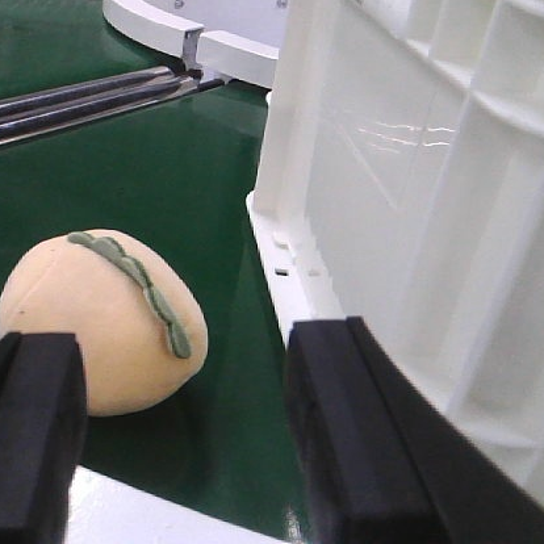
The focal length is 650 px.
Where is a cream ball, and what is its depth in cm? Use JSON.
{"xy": [99, 322], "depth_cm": 28.1}
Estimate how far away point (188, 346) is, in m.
0.287
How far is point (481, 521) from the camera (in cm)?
6.6
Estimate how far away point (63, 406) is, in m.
0.091
